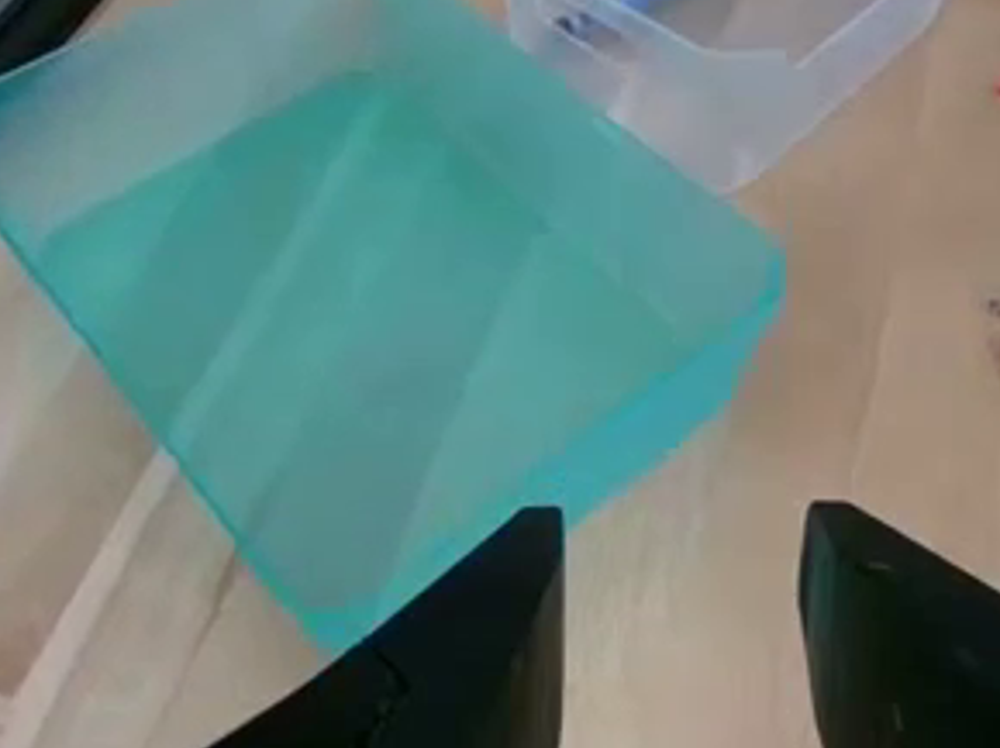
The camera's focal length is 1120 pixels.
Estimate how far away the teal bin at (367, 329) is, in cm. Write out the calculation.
True size ~ 19.5 cm
Edge pixels: (134, 411), (564, 82)
Size in the image = sqrt((564 - 134)**2 + (411 - 82)**2) = 541 px
Depth = focal length * true size / size in the image = 1120 * 19.5 / 541 = 40.4 cm
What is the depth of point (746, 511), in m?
0.38
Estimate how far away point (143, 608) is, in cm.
35.7
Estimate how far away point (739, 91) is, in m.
0.41
